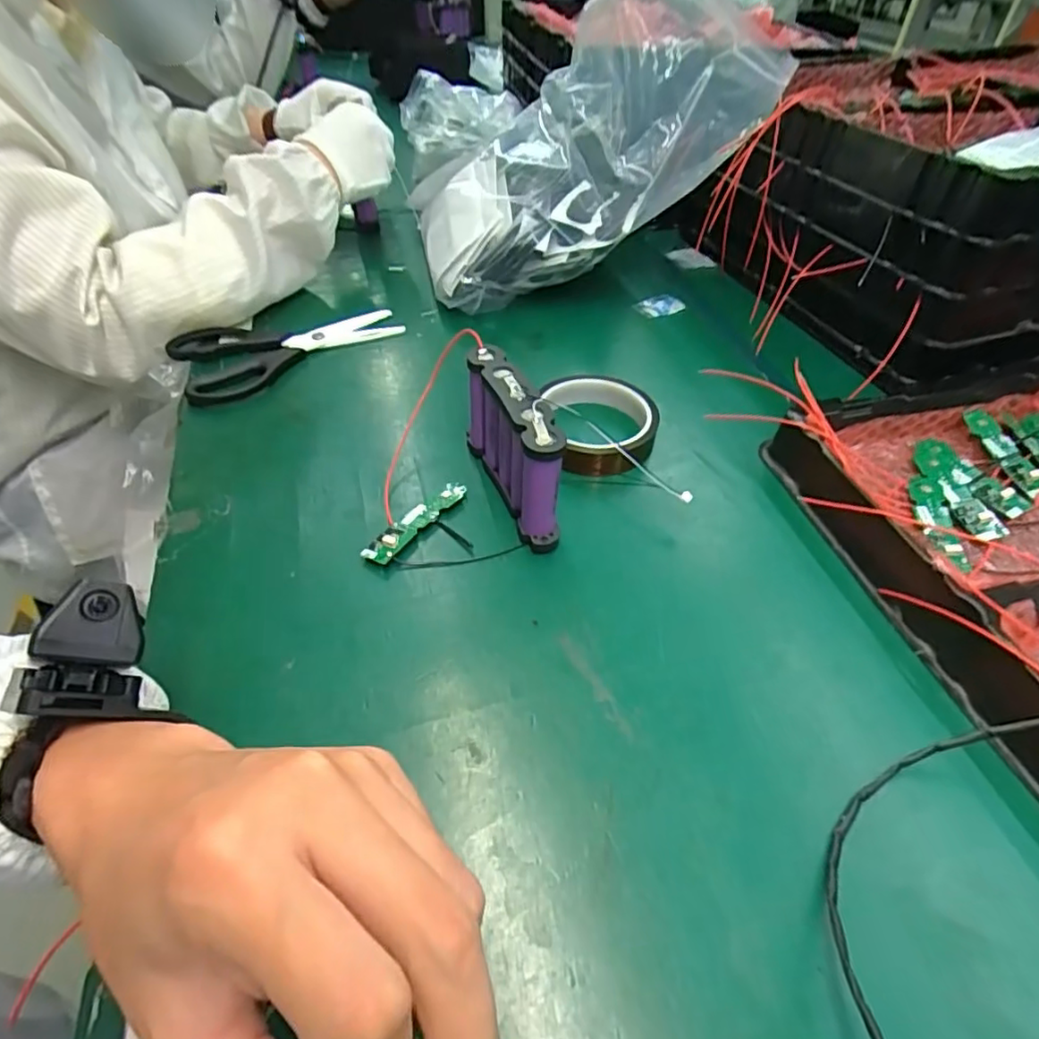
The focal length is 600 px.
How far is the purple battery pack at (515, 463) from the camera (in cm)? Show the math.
Edge pixels: (467, 365), (557, 526)
Actual size ≈ 11.6 cm
Size in pixels = √((557 − 467)² + (526 − 365)²) = 184 px
Depth = focal length × actual size ÷ size in pixels = 600 × 11.6 ÷ 184 = 37.8 cm
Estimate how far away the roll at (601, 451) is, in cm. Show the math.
Edge pixels: (544, 398), (652, 398)
Actual size ≈ 7.8 cm
Size in pixels = 652 − 544 = 108 px
Depth = focal length × actual size ÷ size in pixels = 600 × 7.8 ÷ 108 = 43.3 cm
